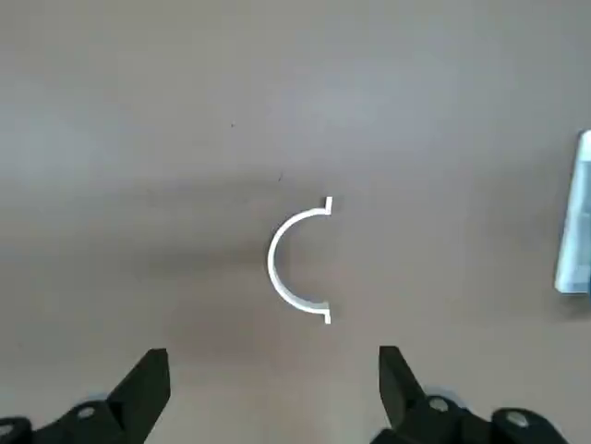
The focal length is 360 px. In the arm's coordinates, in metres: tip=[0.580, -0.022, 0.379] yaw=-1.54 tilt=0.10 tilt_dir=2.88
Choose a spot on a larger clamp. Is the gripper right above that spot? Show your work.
Larger clamp: pixel (272, 262)
Where the gripper would land: (298, 207)
Gap right in the image ≈ -0.040 m
Gap up in the image ≈ -0.083 m
Image right, in the arm's axes = (cos(yaw), sin(yaw)) = (cos(-1.54), sin(-1.54)) = (0.031, -1.000)
Image up, in the arm's axes = (-sin(yaw), cos(yaw)) = (1.000, 0.031)
Move = gap right · image right + gap up · image up = -0.040 · (0.031, -1.000) + (-0.083) · (1.000, 0.031) = (-0.084, 0.037) m
Target = tip + move = (0.580, -0.022) + (-0.084, 0.037) = (0.496, 0.015) m
Length of the move = √((-0.084)² + 0.037²) = 0.092 m
Lined up (within 0.02 m)? 0.092 ≥ 0.02, so no
